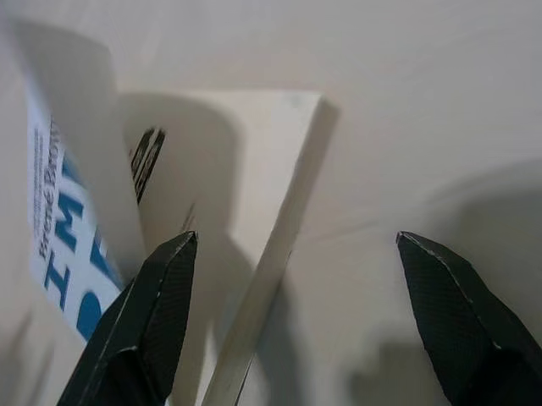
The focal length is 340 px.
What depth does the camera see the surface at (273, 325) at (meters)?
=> Roughly 0.114 m.
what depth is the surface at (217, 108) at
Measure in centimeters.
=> 14.1 cm.
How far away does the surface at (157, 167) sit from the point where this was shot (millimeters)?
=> Somewhere near 144 mm.
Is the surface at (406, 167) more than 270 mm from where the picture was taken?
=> No
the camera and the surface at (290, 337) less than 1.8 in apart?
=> No
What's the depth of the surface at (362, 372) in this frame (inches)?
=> About 3.8 in from the camera.
